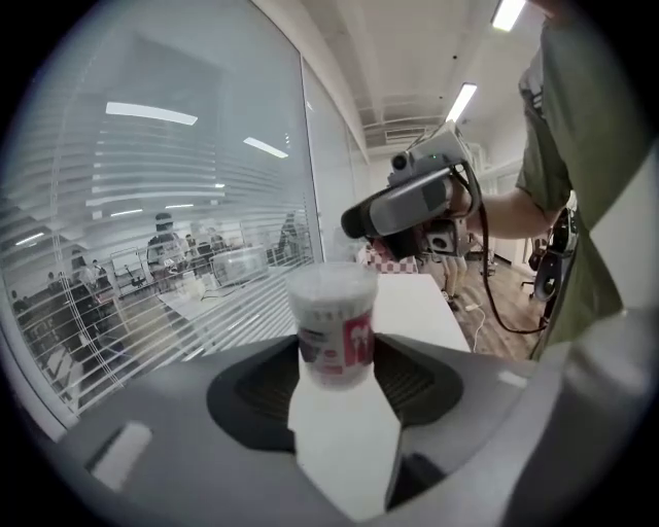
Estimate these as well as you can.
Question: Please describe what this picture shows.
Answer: A gripper's dark jaws hold a small whitish container with a red and white label, while a person nearby holds another device in an indoor workspace.

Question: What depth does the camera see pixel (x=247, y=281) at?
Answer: ~42.4 centimetres

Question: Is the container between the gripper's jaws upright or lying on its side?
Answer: The container is upright.

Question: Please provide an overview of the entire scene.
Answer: The scene is a bright indoor room viewed through a wide-angle lens, with a labelled container held between dark gripper jaws in the foreground. A person in a green garment stands on the right holding a grey and black device with a cable. On the left, a large glass partition with blinds runs alongside a white table.

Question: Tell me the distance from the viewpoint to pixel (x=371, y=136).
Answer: ~277.0 centimetres

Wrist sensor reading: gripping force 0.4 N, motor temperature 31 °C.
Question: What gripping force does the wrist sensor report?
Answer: 0.4 N

